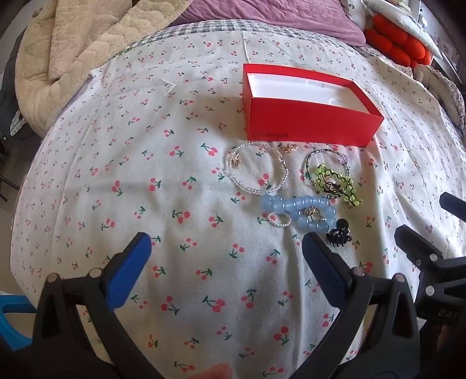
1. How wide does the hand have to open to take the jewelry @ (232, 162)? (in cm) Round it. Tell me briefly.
I'd estimate 7cm.
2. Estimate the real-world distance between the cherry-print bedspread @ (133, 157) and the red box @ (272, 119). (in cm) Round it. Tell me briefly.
Somewhere around 16cm.
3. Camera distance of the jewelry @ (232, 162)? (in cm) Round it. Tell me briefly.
I'd say 19cm.
